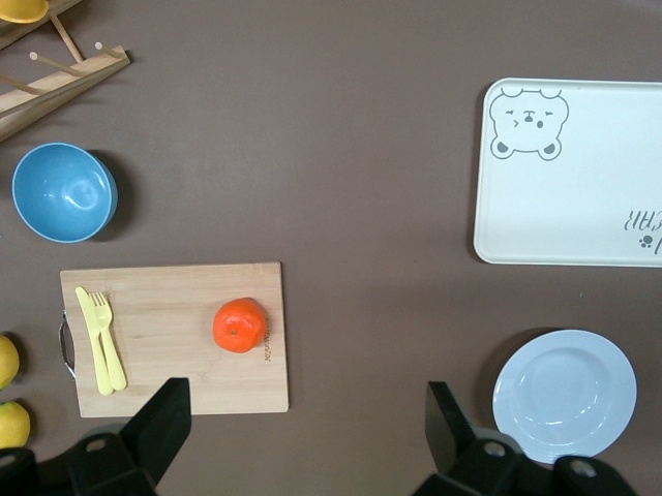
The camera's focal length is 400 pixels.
farther item, point [129, 451] vs point [521, 35] = point [521, 35]
which nearer point [482, 476] or point [418, 166] = point [482, 476]
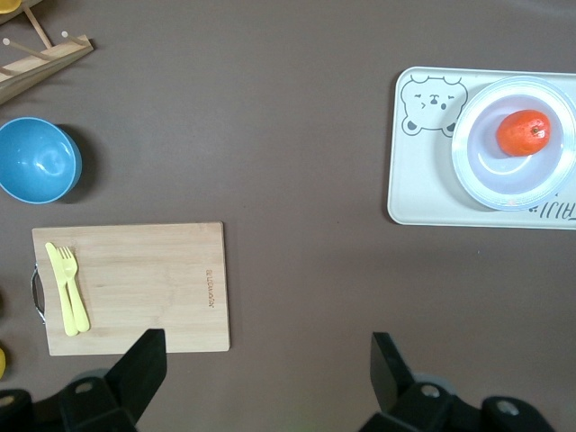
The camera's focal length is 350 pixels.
which nearer point [377, 364] or point [72, 294] = point [377, 364]
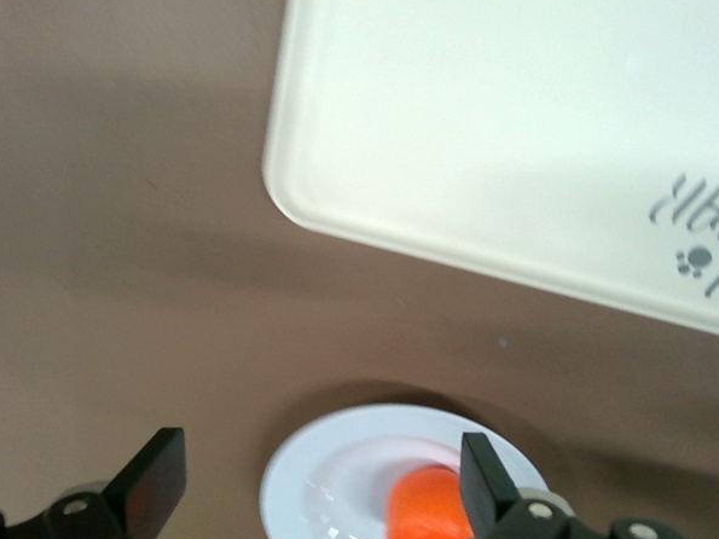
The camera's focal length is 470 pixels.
which nearer point [422, 140] or point [393, 363] = point [422, 140]
